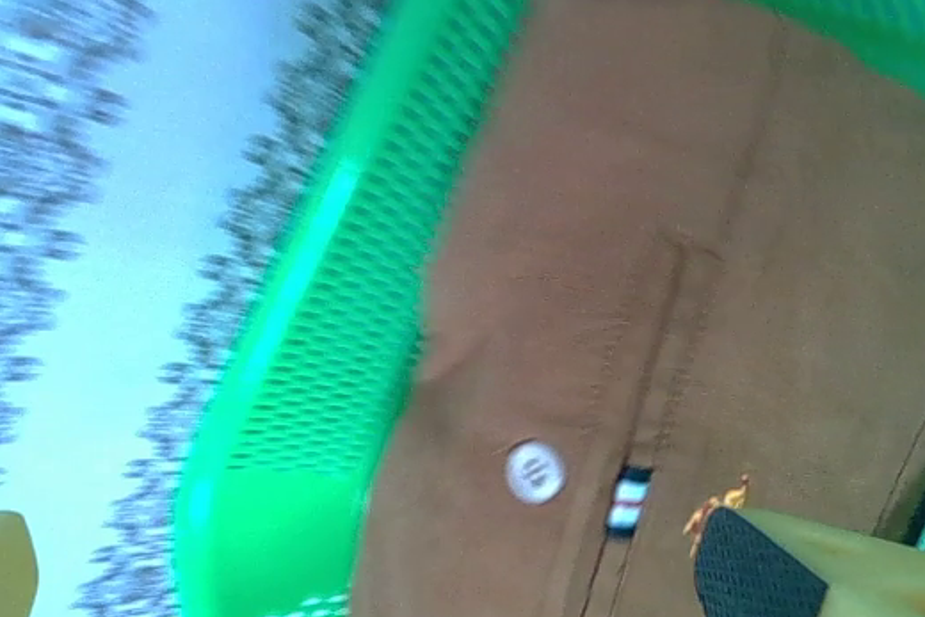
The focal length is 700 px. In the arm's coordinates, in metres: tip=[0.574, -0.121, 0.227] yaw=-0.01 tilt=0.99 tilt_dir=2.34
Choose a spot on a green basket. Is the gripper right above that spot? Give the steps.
Green basket: at (257, 541)
Going straight down, the gripper lands at: (822, 463)
Offset right in the picture ≈ -0.232 m
Offset up in the picture ≈ -0.044 m
Picture right, in the arm's axes = (cos(yaw), sin(yaw)) = (cos(-0.01), sin(-0.01)) = (1.000, -0.010)
Picture up, in the arm's axes = (-sin(yaw), cos(yaw)) = (0.010, 1.000)
Move = offset right × picture right + offset up × picture up = -0.232 × (1.000, -0.010) + (-0.044) × (0.010, 1.000) = (-0.232, -0.042) m
Target = tip + move = (0.574, -0.121) + (-0.232, -0.042) = (0.342, -0.163) m
Length of the move = √((-0.232)² + (-0.042)²) = 0.236 m
Lined up (within 0.02 m)? 0.236 ≥ 0.02, so no
